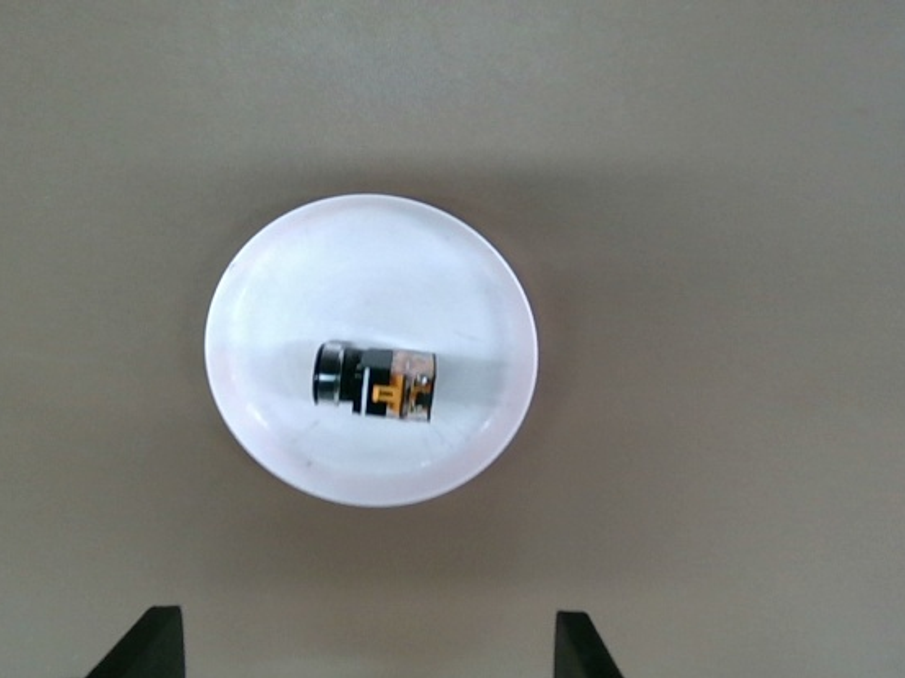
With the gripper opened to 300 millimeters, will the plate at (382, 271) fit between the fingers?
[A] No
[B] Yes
[B]
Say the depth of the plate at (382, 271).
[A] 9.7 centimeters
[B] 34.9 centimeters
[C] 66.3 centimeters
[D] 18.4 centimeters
[B]
